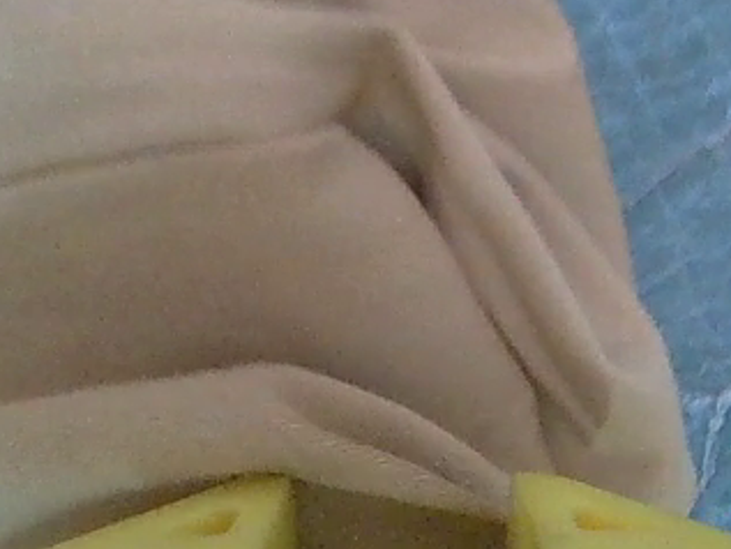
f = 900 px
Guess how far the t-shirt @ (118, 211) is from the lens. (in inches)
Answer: 3.9
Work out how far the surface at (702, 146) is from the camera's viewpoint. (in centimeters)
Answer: 13.9
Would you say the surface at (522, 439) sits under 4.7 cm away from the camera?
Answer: No.
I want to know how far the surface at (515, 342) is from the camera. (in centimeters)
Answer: 10.6
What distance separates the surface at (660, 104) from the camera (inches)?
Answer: 5.4
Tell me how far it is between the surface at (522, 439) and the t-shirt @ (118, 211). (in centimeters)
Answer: 5.2
